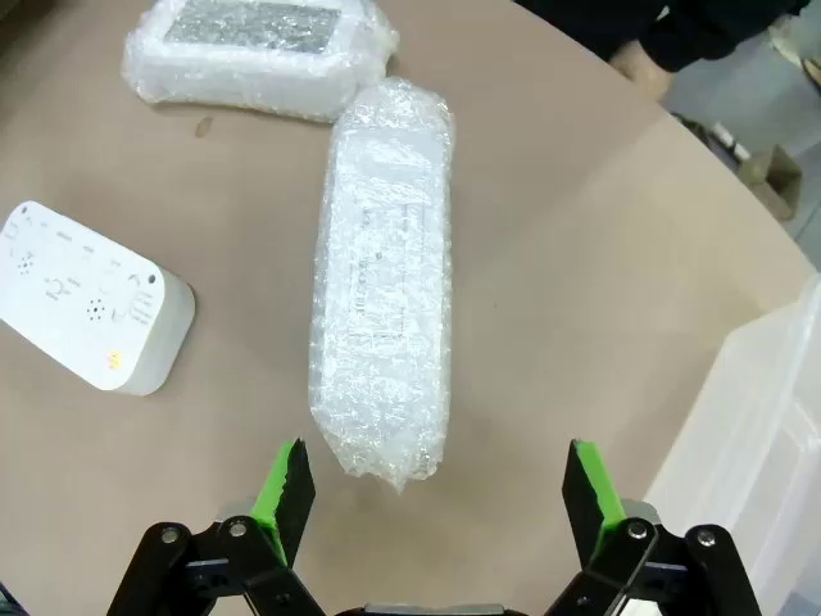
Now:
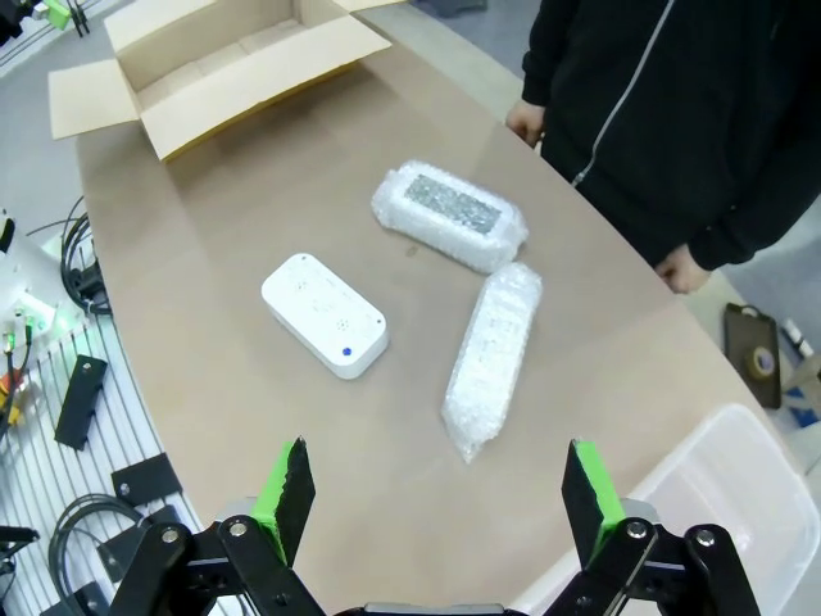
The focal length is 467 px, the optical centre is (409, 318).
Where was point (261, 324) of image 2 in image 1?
[16, 337]
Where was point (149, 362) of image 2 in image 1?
out of view
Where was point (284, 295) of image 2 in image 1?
[8, 289]
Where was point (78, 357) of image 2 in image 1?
out of view
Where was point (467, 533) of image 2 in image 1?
[436, 587]
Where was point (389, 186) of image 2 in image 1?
[140, 36]
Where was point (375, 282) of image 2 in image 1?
[154, 201]
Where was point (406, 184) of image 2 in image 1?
[167, 20]
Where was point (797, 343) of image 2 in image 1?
[730, 147]
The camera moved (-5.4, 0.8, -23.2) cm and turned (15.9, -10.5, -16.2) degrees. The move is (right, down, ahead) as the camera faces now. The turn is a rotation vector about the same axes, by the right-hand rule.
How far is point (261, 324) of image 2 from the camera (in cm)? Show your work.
Same point in image 1: (16, 337)
Lens distortion: too large to triangulate
Depth ≈ 50.6 cm
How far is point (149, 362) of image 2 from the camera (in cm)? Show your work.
Same point in image 1: out of view, so can't triangulate
Depth ≈ 48.6 cm
